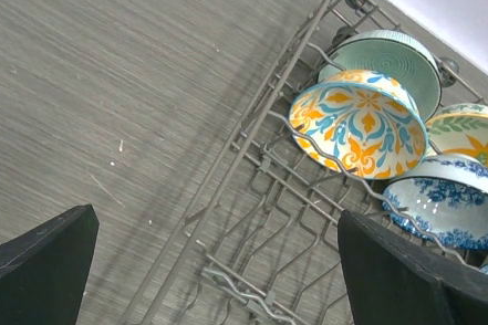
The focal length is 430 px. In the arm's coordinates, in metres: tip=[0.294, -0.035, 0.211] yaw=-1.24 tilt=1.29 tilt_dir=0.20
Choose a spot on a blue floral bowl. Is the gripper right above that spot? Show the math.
Blue floral bowl: pixel (455, 197)
Where the gripper would land: (106, 282)
Gap right in the picture ≈ 0.328 m
Gap up in the picture ≈ 0.098 m
Picture right, in the arm's axes = (cos(yaw), sin(yaw)) = (cos(-1.24), sin(-1.24)) = (0.325, -0.946)
Picture up, in the arm's axes = (-sin(yaw), cos(yaw)) = (0.946, 0.325)
Move = gap right × picture right + gap up × picture up = 0.328 × (0.325, -0.946) + 0.098 × (0.946, 0.325) = (0.199, -0.278) m
Goal = tip + move = (0.294, -0.035) + (0.199, -0.278) = (0.493, -0.313) m
Distance to move = √(0.199² + (-0.278)²) = 0.342 m
Lined up (within 0.02 m)? 0.342 ≥ 0.02, so no
